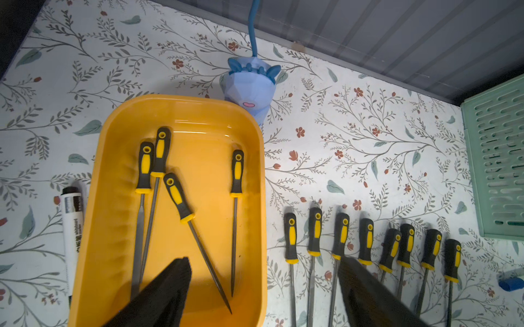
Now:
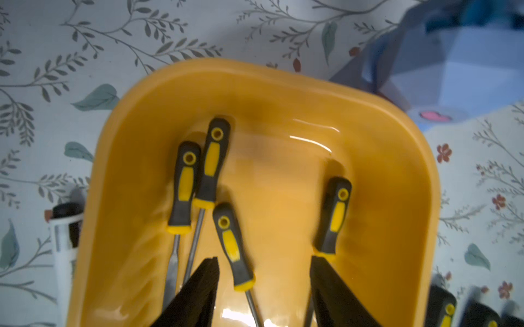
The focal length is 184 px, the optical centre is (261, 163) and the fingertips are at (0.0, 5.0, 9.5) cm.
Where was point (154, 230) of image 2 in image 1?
[128, 195]
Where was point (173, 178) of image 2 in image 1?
[138, 161]
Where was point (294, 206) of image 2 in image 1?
[215, 170]
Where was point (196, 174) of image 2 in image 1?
[151, 158]
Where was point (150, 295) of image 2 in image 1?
[126, 237]
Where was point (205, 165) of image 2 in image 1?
[156, 152]
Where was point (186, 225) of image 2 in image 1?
[148, 188]
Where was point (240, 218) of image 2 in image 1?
[182, 181]
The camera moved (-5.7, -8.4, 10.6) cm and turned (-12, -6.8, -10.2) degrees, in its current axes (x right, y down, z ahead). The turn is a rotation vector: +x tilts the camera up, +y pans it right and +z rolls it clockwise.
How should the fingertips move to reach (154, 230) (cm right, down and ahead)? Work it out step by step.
Same point in image 1: (128, 195)
Lens distortion: small
With the camera's turn undone = (128, 195) rotated by (12, 6.8, 10.2) degrees = (159, 135)
Parallax in y = 135 - 230 = -95 px
Pixels from centre = 135 - 163 = -28 px
Depth = (focal length * move down - pixels from centre * move ahead) / parallax = (184 * (-8.4) - (-28) * 10.6) / (-95) = (-1545.6 - (-296.8)) / (-95) = -1248.8 / (-95) = 13.1 cm
Right of the camera ~ -7.6 cm
Down from the camera ~ 4.5 cm
From the fingertips = (right, down, depth) - fingertips = (-7.6, 4.5, 13.1) - (0.0, 5.0, 9.5) = (-7.6, -0.5, 3.6) cm
Would the fingertips close on that exact spot? no
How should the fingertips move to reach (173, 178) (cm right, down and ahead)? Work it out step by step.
Same point in image 1: (138, 161)
Lens distortion: small
With the camera's turn undone = (138, 161) rotated by (12, 6.8, 10.2) degrees = (169, 104)
Parallax in y = 104 - 178 = -74 px
Pixels from centre = 104 - 163 = -59 px
Depth = (focal length * move down - pixels from centre * move ahead) / parallax = (184 * (-8.4) - (-59) * 10.6) / (-74) = (-1545.6 - (-625.4)) / (-74) = -920.2 / (-74) = 12.4 cm
Right of the camera = (x - centre x) * depth / focal length = (173 - 261) * 12.4 / 184 = -5.9 cm
Down from the camera = (y - centre y) * depth / focal length = (178 - 163) * 12.4 / 184 = 1.0 cm
From the fingertips = (right, down, depth) - fingertips = (-5.9, 1.0, 12.4) - (0.0, 5.0, 9.5) = (-5.9, -4.0, 2.9) cm
Would the fingertips close on that exact spot? no
